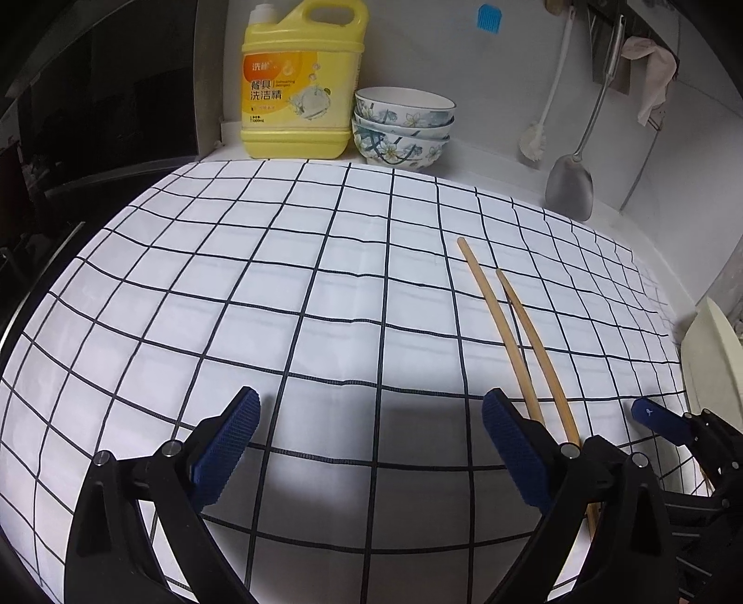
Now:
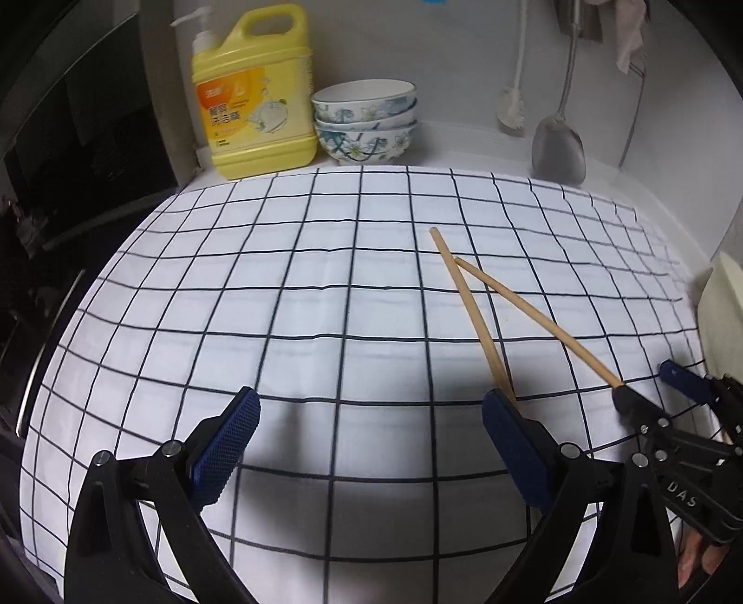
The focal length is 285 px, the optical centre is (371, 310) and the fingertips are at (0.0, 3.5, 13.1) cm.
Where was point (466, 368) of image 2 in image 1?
[494, 368]
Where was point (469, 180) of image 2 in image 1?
[491, 201]
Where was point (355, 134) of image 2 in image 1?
[394, 136]
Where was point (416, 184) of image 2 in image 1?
[443, 195]
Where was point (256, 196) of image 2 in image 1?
[286, 177]
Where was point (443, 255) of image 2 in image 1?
[470, 264]
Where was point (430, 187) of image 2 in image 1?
[456, 200]
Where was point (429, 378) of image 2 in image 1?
[463, 373]
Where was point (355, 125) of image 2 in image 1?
[396, 128]
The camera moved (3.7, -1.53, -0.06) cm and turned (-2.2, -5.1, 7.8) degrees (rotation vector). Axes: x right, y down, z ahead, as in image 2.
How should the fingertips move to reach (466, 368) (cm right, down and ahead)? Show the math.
Same point in image 1: (494, 368)
Lens distortion: too large to triangulate
Depth: about 15.0 cm
Right of the camera: about 5.3 cm
Down from the camera: about 3.2 cm
From the fingertips = (right, down, depth) - fingertips = (5.3, 3.2, 15.0) - (0.0, 3.5, 13.1) = (5.3, -0.3, 1.9) cm
Between the fingers? no
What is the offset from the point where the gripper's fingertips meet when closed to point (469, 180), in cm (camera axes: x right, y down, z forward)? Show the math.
Same point in image 1: (491, 201)
Lens distortion: too large to triangulate
Depth: about 26.4 cm
Right of the camera: about 10.3 cm
Down from the camera: about -13.6 cm
From the fingertips = (right, down, depth) - fingertips = (10.3, -13.6, 26.4) - (0.0, 3.5, 13.1) = (10.3, -17.1, 13.3) cm
Between the fingers? no
